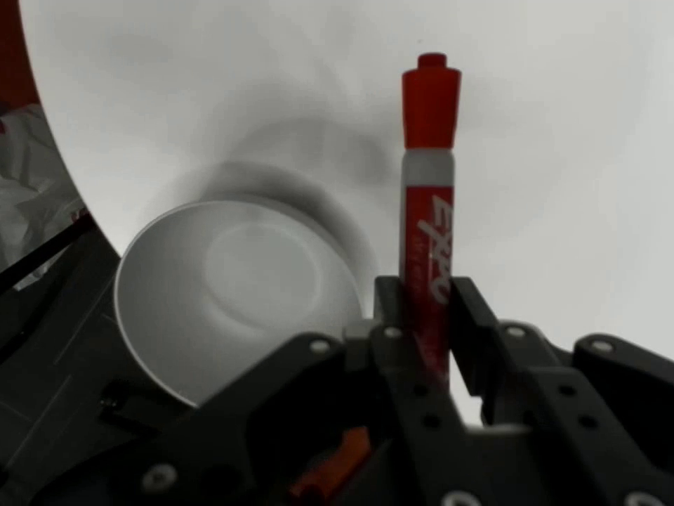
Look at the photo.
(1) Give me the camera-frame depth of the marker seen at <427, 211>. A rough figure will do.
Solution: Approximately 15 centimetres.
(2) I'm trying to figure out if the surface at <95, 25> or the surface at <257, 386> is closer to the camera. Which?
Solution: The surface at <257, 386>, I think.
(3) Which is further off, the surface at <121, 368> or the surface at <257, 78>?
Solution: The surface at <121, 368> is deeper.
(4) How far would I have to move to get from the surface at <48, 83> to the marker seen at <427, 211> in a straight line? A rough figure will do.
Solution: About 32 centimetres apart.
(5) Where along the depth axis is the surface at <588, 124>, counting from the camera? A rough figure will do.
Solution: Looks like 33 centimetres.
